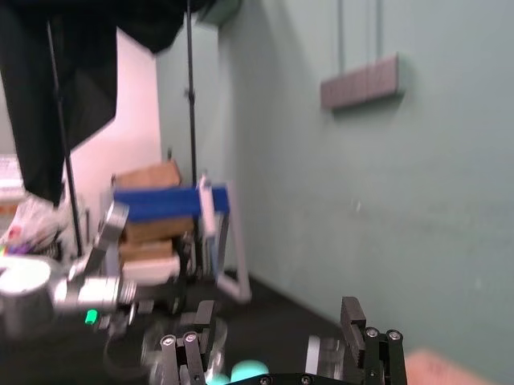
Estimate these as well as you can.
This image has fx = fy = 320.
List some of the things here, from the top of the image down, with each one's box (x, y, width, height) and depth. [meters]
black cloth: [0, 0, 186, 205]; 1.215 m
grey wall box: [320, 54, 86, 55]; 0.765 m
cardboard box: [115, 160, 79, 84]; 1.898 m
white plastic bag: [0, 195, 63, 50]; 1.346 m
cardboard box: [119, 241, 54, 24]; 1.786 m
clear glass: [141, 316, 86, 69]; 0.339 m
clear glass: [317, 338, 28, 42]; 0.436 m

